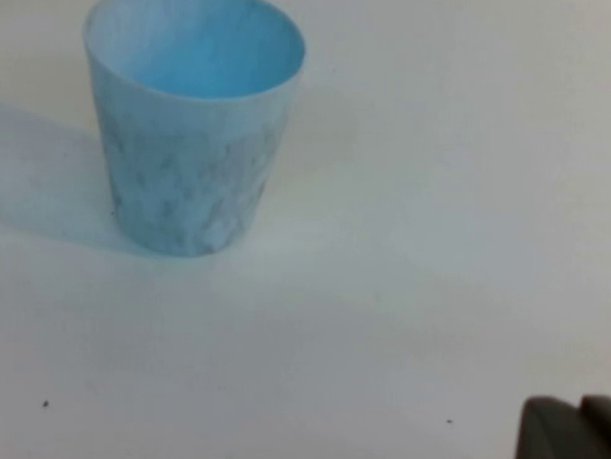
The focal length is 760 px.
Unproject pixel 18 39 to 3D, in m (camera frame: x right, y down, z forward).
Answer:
(-0.140, -0.092, 0.368)

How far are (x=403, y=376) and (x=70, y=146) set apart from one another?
0.562 ft

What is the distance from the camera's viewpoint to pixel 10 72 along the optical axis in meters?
0.351

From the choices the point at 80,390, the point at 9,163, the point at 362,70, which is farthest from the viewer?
the point at 362,70

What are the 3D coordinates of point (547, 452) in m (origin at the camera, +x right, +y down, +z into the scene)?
(0.032, 0.029, 0.102)

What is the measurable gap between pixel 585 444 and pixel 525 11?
1.377 ft

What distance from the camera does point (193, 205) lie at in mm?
272

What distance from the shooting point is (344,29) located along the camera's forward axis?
428 mm

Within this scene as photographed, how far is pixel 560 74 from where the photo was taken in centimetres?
43.5

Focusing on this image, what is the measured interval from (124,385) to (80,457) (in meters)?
0.028

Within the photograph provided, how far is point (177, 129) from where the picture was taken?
0.786 feet

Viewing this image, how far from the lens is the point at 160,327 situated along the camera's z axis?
0.273 meters

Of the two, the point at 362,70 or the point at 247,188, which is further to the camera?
the point at 362,70

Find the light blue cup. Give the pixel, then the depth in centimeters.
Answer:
(194,112), 23.4 centimeters

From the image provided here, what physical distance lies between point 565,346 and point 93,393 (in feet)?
0.590

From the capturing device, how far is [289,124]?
1.190ft

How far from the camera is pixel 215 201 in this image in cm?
27.3
